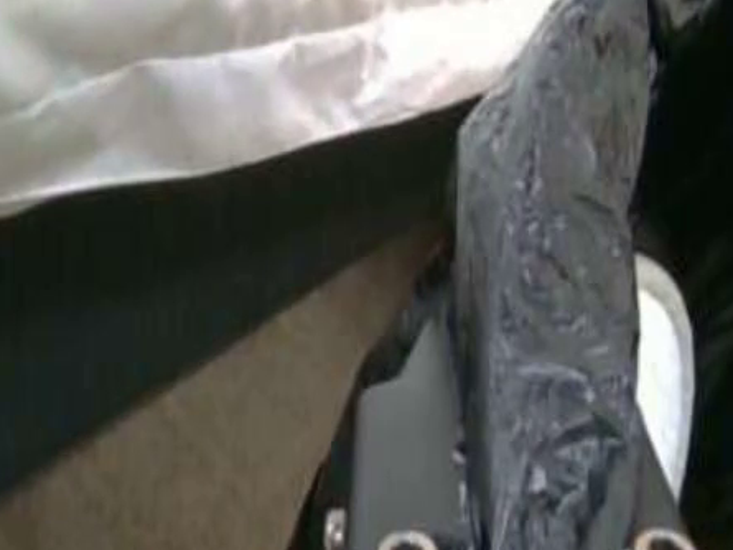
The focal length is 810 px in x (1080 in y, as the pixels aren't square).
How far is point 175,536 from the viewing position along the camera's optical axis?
0.613 m

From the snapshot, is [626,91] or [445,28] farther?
[445,28]

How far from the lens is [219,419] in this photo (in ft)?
2.333

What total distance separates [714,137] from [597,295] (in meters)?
0.101

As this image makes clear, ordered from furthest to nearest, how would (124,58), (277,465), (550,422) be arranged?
(277,465) > (124,58) > (550,422)

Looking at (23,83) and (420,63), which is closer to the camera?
(23,83)

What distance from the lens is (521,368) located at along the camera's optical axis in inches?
4.03

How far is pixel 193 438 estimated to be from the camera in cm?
68.5

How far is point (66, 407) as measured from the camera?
34.7 centimetres

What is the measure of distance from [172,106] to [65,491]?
463 mm

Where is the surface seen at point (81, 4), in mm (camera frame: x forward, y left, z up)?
(168, 57, 40)

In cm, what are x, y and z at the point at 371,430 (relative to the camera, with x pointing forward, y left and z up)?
(11.1, -0.1, -1.6)

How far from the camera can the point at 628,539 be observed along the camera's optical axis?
3.63 inches

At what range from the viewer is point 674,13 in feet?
0.492

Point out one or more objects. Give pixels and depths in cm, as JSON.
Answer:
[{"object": "trash bin", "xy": [560, 326], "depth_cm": 10.6}]

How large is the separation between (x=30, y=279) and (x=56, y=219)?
20 mm

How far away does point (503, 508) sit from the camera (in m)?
0.094

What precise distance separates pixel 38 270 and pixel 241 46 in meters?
0.128
